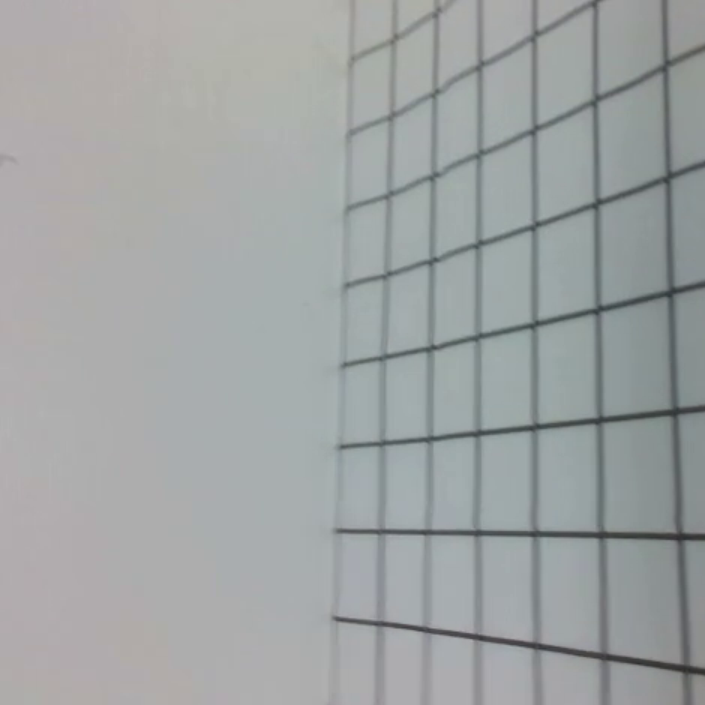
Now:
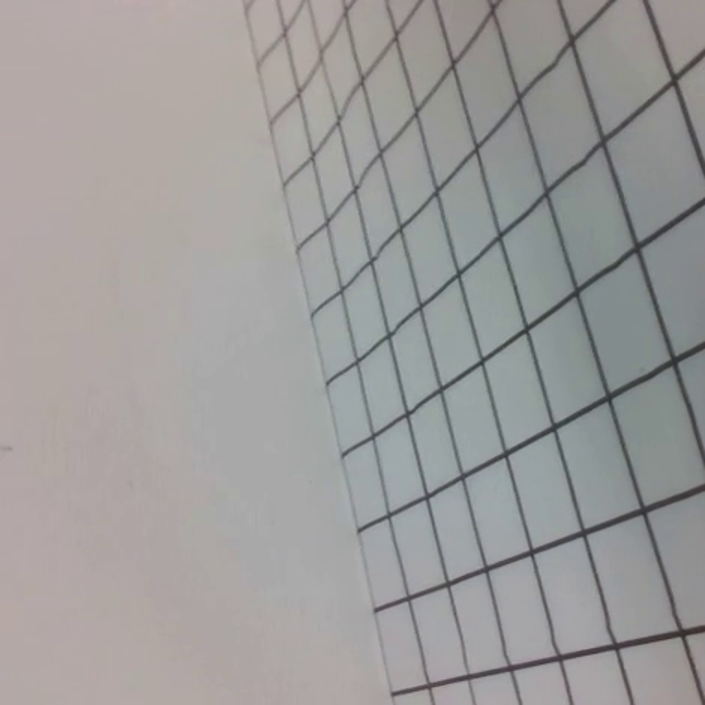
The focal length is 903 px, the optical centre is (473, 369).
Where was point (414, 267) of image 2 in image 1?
[483, 201]
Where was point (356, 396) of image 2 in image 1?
[375, 310]
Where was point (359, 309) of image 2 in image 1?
[404, 222]
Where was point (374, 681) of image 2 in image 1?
[322, 606]
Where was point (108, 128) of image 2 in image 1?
out of view
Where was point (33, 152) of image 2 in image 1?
out of view
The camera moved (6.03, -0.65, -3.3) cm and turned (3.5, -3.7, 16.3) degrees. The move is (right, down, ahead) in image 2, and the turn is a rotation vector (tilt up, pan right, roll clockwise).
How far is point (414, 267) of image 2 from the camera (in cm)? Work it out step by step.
In image 1: (483, 201)
Lens distortion: small
With the camera's turn undone = (483, 201) rotated by (-3.5, 3.7, -16.3) degrees = (501, 252)
Parallax in x = 501 - 414 = 87 px
Pixels from centre = 501 - 473 = 28 px
Depth = (focal length * move right - pixels from centre * move ahead) / parallax = (903 * 6.03 - 28 * (-3.3)) / 87 = (5445.09 - (-92.4)) / 87 = 5537.49 / 87 = 63.6 cm
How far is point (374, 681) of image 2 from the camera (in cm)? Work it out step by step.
In image 1: (322, 606)
Lens distortion: small
With the camera's turn undone = (322, 606) rotated by (-3.5, 3.7, -16.3) degrees = (459, 689)
Parallax in x = 459 - 374 = 85 px
Pixels from centre = 459 - 473 = -14 px
Depth = (focal length * move right - pixels from centre * move ahead) / parallax = (903 * 6.03 - (-14) * (-3.3)) / 85 = (5445.09 - 46.2) / 85 = 5398.89 / 85 = 63.5 cm
